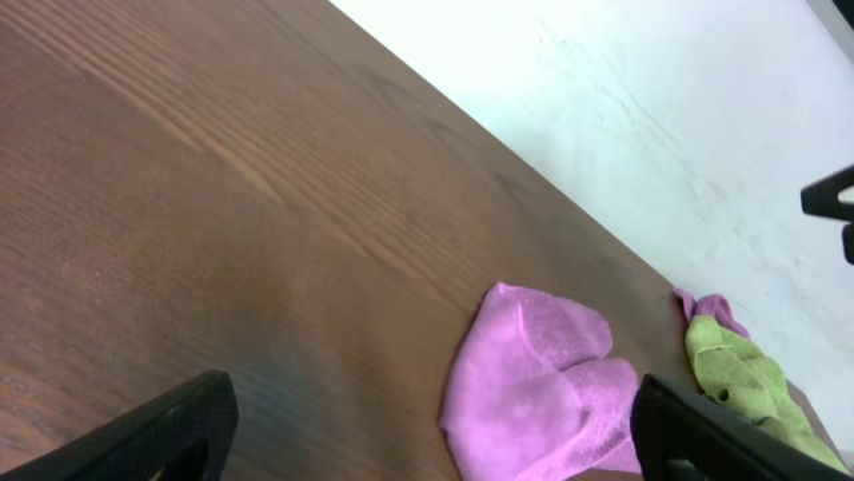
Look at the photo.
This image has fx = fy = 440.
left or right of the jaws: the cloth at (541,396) right
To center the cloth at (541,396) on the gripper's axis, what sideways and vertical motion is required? 81 millimetres right / 165 millimetres down
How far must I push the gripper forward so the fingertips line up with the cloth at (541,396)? 161 millimetres
